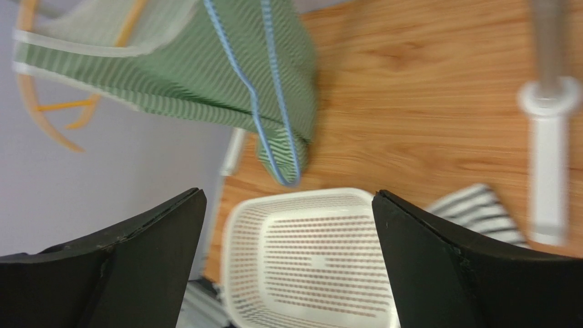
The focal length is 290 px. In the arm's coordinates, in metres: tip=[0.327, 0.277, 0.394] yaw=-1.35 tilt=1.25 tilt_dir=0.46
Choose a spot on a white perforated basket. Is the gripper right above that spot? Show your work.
White perforated basket: at (300, 195)
Spot straight below the gripper: (440, 232)
Gap right in the picture ≈ -0.200 m
Gap up in the picture ≈ 0.069 m
Picture right, in the arm's axes = (cos(yaw), sin(yaw)) = (cos(-1.35), sin(-1.35)) = (0.219, -0.976)
Picture up, in the arm's axes = (-sin(yaw), cos(yaw)) = (0.976, 0.219)
Move = gap right · picture right + gap up · picture up = -0.200 · (0.219, -0.976) + 0.069 · (0.976, 0.219) = (0.024, 0.210) m
Goal = tip + move = (0.327, 0.277) + (0.024, 0.210) = (0.351, 0.487) m
Distance to move = √(0.024² + 0.210²) = 0.211 m
Lined up (within 0.02 m)? 0.211 ≥ 0.02, so no
